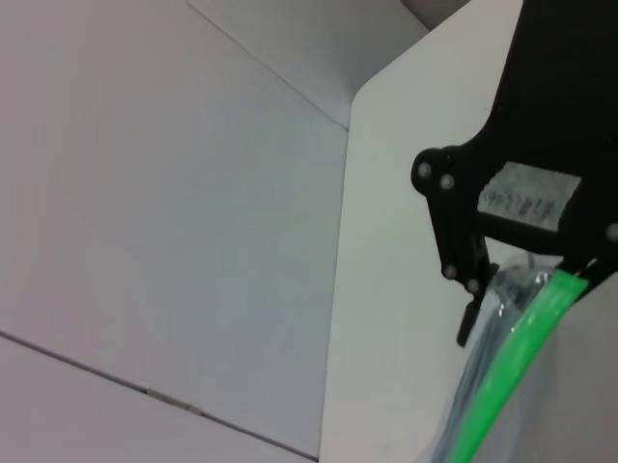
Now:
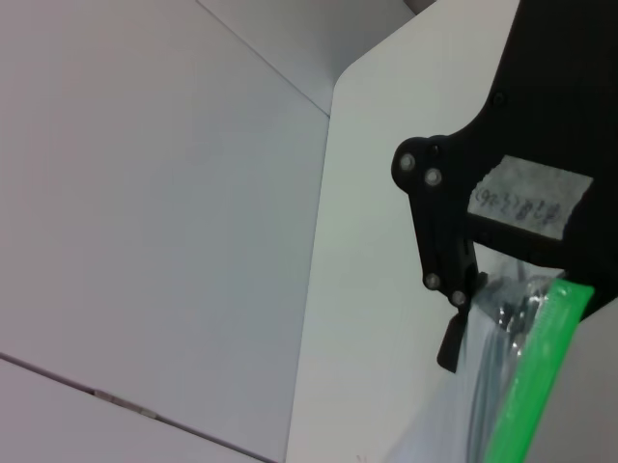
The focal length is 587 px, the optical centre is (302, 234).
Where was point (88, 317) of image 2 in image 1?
[137, 323]
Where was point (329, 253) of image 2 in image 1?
[354, 259]
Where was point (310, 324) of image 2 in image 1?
[339, 327]
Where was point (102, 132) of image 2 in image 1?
[143, 154]
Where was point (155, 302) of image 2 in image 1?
[196, 308]
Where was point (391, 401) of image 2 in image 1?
[420, 394]
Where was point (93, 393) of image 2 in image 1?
[145, 392]
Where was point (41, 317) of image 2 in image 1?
[96, 324]
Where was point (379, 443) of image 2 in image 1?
[410, 433]
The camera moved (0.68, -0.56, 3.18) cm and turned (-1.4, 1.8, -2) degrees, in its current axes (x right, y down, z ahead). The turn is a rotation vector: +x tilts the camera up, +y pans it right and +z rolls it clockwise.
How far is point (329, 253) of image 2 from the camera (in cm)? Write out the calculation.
In image 1: (354, 259)
Lens distortion: small
With the camera's turn undone = (354, 259) rotated by (1.4, -1.8, 2) degrees = (335, 246)
Disparity in y = 246 - 253 = -7 px, too small to triangulate
Depth by eye: about 54.6 cm
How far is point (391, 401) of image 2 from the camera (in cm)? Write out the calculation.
In image 1: (420, 394)
Lens distortion: small
With the camera's turn undone = (420, 394) rotated by (1.4, -1.8, 2) degrees = (395, 381)
Disparity in y = 381 - 401 = -20 px
Pixels from centre = 381 - 234 = 147 px
Depth = (focal length * move down - pixels from centre * move ahead) / disparity = (587 * (-0.56) - 147 * 3.18) / (-20) = (-328.72 - 467.46) / (-20) = -796.18 / (-20) = 39.8 cm
